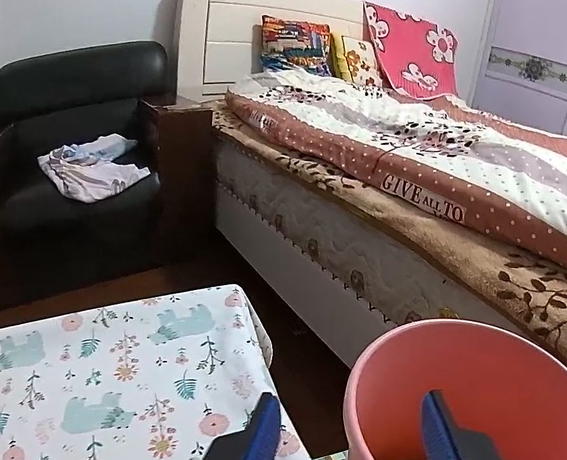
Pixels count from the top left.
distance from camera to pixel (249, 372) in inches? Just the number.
12

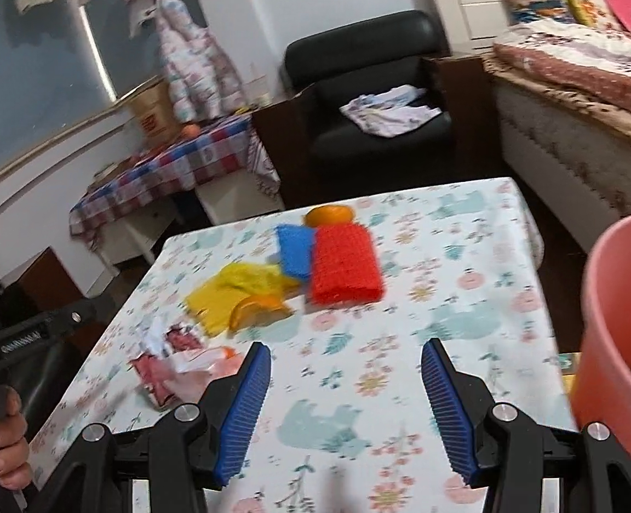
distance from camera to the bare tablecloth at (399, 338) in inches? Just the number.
10

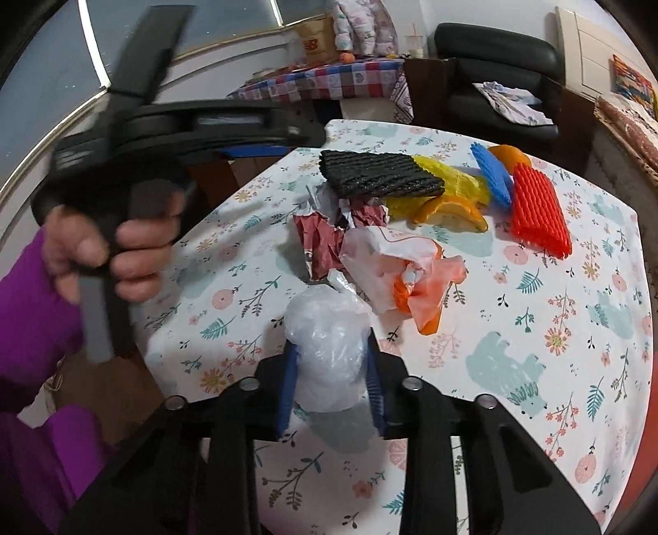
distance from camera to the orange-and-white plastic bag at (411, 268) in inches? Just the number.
5

